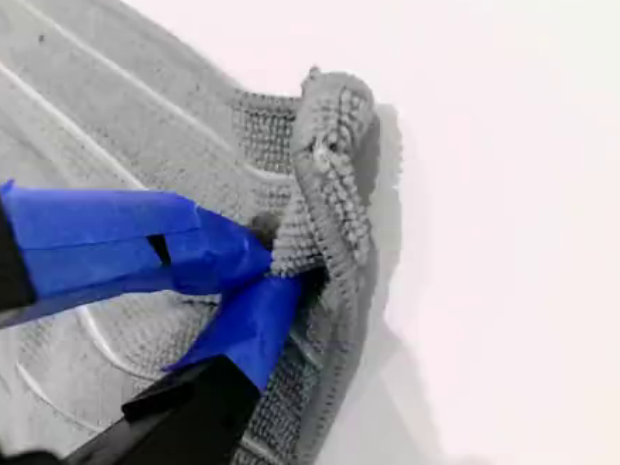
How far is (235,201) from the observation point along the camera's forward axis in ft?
0.50

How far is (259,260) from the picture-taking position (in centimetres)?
12.8

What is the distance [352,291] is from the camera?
129mm

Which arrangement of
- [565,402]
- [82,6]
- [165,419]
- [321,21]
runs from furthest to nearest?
[82,6], [321,21], [565,402], [165,419]

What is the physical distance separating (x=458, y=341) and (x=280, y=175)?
5.2cm

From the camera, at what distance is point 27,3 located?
0.20 metres

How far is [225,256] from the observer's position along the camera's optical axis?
117 millimetres

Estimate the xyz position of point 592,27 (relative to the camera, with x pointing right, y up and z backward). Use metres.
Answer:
(0.049, 0.035, -0.107)

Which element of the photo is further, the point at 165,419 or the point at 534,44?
the point at 534,44

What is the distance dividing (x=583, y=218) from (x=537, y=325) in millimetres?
21

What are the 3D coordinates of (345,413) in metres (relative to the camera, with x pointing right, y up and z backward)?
(0.008, -0.039, -0.141)

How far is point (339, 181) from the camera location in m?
0.12

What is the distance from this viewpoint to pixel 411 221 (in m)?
0.13

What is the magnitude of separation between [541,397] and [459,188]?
41mm

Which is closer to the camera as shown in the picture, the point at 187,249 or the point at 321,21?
the point at 187,249

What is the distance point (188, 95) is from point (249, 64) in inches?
0.74

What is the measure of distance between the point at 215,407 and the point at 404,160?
0.06m

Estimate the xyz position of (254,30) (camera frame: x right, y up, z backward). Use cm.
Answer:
(-1.3, 4.9, -15.4)

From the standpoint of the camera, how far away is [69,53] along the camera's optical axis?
0.619 ft

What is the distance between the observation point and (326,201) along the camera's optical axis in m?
0.12

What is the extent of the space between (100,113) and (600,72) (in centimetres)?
13.0

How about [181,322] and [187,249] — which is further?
[181,322]

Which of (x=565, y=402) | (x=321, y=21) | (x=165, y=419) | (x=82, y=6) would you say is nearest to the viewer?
(x=165, y=419)
